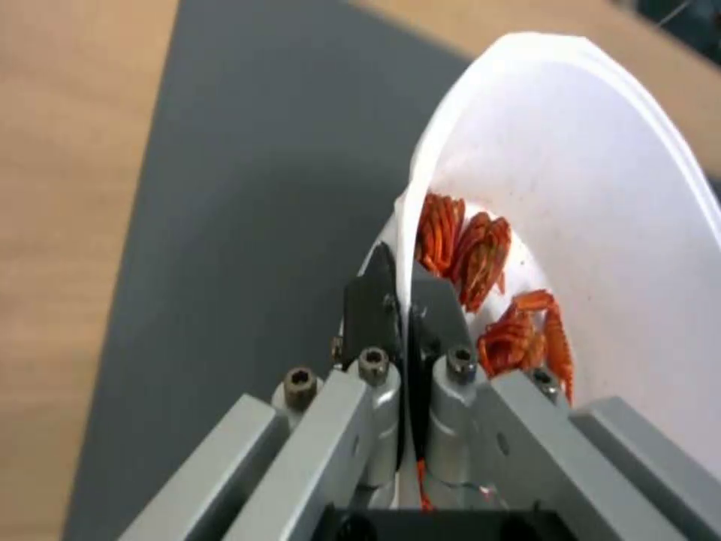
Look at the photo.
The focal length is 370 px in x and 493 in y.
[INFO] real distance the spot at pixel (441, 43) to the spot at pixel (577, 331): 26 centimetres
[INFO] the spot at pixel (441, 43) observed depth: 38 centimetres
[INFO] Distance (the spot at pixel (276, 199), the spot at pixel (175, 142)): 7 centimetres
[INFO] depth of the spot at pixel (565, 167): 20 centimetres
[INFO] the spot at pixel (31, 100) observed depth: 20 centimetres
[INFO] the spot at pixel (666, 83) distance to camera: 62 centimetres
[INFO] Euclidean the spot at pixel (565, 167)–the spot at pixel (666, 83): 62 centimetres
